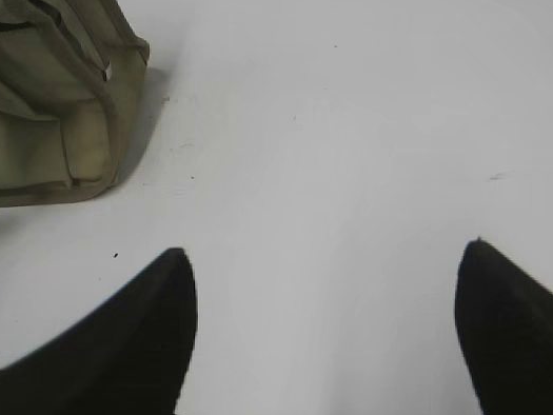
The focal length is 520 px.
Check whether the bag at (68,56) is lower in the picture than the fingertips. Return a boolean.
false
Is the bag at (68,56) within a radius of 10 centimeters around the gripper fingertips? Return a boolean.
false
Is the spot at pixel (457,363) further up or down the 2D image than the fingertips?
down
